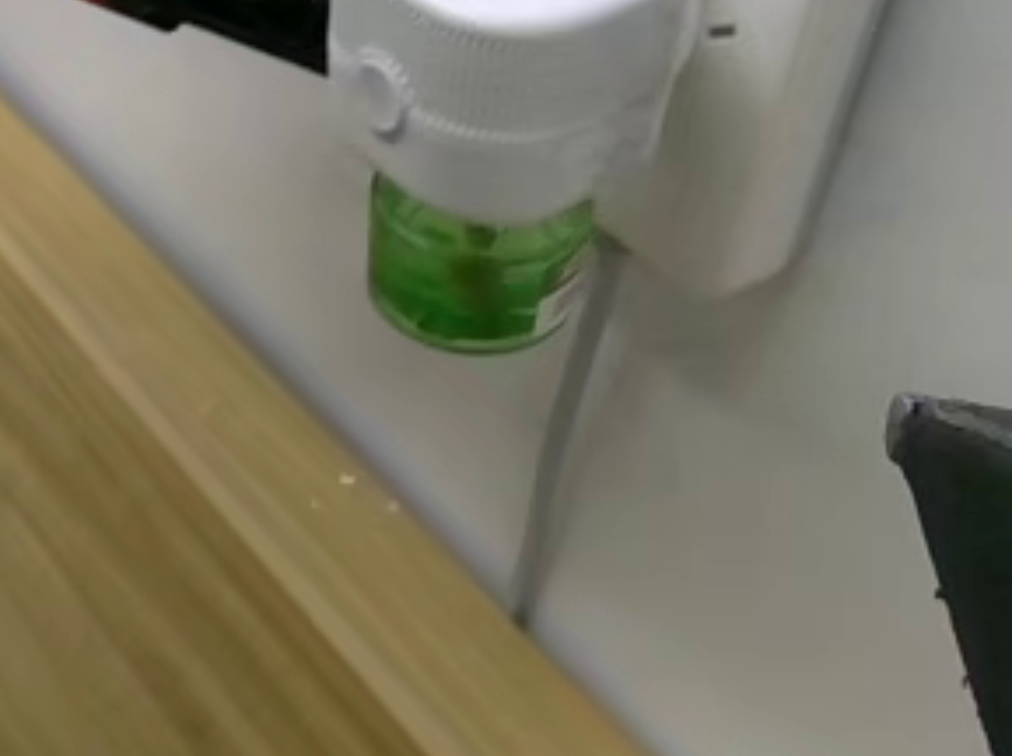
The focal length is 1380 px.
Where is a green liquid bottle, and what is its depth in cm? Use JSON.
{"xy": [463, 285], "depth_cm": 26.7}
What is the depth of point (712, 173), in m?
0.28
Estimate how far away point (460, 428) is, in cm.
44.7
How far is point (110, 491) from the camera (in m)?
0.47
